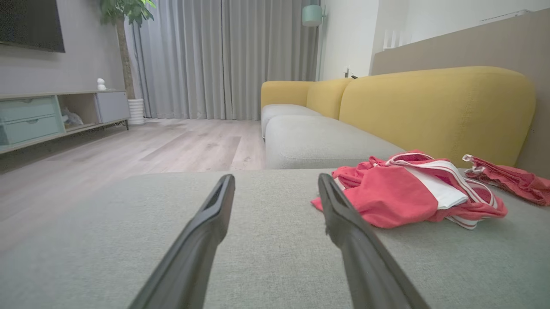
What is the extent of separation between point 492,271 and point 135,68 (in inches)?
176.84

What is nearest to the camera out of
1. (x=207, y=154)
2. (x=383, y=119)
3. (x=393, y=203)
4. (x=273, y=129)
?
(x=393, y=203)

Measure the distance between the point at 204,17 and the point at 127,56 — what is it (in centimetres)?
135.1

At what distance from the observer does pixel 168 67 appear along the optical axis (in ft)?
11.416

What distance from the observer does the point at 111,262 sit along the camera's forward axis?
0.746ft

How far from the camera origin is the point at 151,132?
2.608 metres

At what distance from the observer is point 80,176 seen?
4.312ft

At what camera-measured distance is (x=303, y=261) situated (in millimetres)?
238

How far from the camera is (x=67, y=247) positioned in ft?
0.813

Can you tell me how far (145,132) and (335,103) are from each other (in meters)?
2.304

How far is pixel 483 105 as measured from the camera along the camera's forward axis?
2.151 ft

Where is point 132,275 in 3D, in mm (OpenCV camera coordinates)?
(-150, 117, 213)

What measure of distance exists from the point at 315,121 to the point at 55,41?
258.2 cm

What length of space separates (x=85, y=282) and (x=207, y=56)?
391.2 cm

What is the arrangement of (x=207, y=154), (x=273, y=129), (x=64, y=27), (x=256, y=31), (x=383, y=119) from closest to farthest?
(x=383, y=119) < (x=273, y=129) < (x=207, y=154) < (x=64, y=27) < (x=256, y=31)

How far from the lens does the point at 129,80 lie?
2866mm

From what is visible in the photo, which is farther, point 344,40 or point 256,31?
point 256,31

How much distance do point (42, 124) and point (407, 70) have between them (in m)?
2.754

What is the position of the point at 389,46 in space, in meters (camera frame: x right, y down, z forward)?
(0.989, -1.030, 1.777)

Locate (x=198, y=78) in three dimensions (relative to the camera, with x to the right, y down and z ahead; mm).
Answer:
(-1322, -1486, 3570)

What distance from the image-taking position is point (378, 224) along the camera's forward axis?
0.281 meters

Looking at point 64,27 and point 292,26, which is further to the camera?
point 292,26
